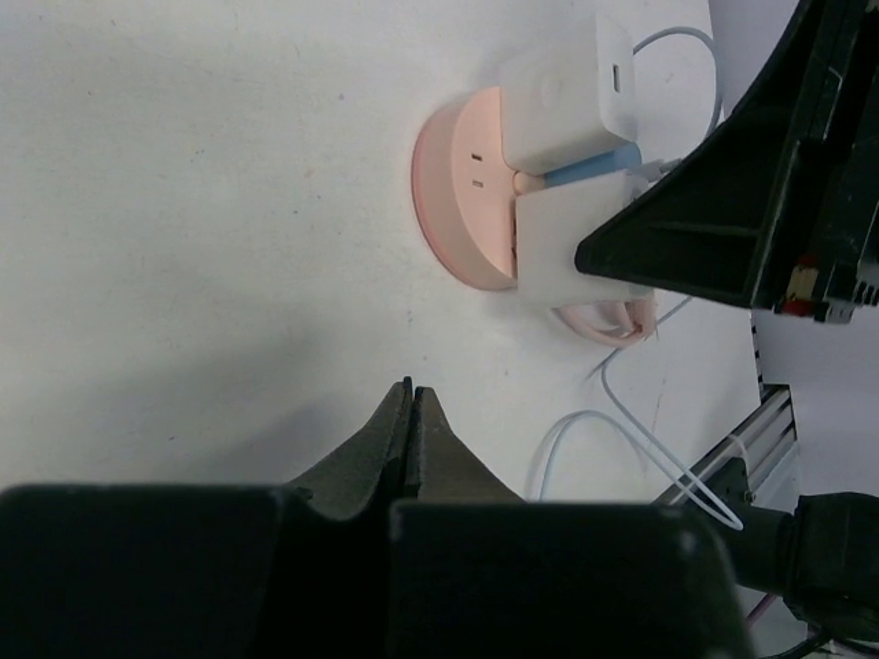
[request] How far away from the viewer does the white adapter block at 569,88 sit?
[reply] That's 9.4 in.
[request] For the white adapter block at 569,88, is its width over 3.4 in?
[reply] Nope.
